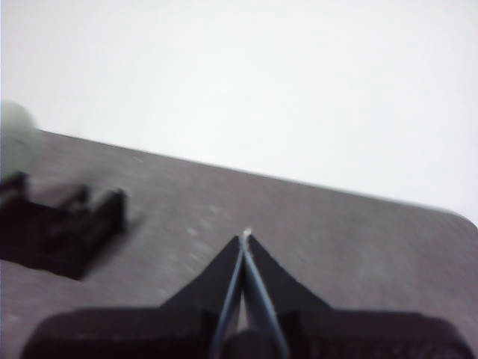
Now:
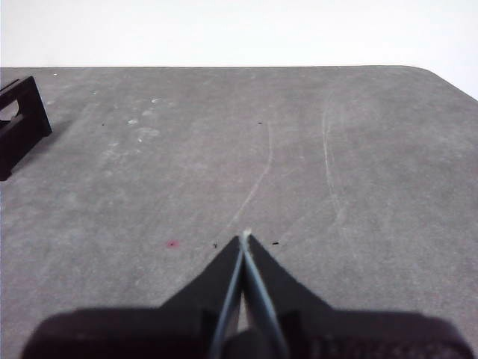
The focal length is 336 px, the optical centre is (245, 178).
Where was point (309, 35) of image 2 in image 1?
[362, 169]
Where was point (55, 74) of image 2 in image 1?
[136, 159]
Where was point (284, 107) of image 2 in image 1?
[326, 242]
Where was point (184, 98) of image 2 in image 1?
[238, 211]
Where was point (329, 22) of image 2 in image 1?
[383, 162]
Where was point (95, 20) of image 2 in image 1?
[180, 123]
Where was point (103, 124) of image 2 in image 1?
[167, 229]
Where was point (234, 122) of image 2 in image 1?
[278, 251]
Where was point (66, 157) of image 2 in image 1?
[133, 263]
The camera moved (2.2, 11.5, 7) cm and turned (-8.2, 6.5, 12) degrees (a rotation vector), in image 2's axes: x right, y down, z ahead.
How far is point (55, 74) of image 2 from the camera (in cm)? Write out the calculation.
Same point in image 1: (136, 159)
Lens distortion: small
Without the rotation = (136, 159) rotated by (8.2, -6.5, -12) degrees = (84, 137)
Disparity in y = 137 - 74 = 63 px
Pixels from centre = 137 - 178 = -41 px
Depth = (focal length · move down - pixels from centre · move ahead) / disparity = (336 · 11.5 - (-41) · 7) / 63 = (3864 - (-287)) / 63 = 4151 / 63 = 65.9 cm
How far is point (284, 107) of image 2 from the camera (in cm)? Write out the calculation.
Same point in image 1: (326, 242)
Lens distortion: small
Without the rotation = (326, 242) rotated by (8.2, -6.5, -12) degrees = (292, 179)
Disparity in y = 179 - 107 = 72 px
Pixels from centre = 179 - 178 = 1 px
Depth = (focal length · move down - pixels from centre · move ahead) / disparity = (336 · 11.5 - 1 · 7) / 72 = (3864 - 7) / 72 = 3857 / 72 = 53.6 cm
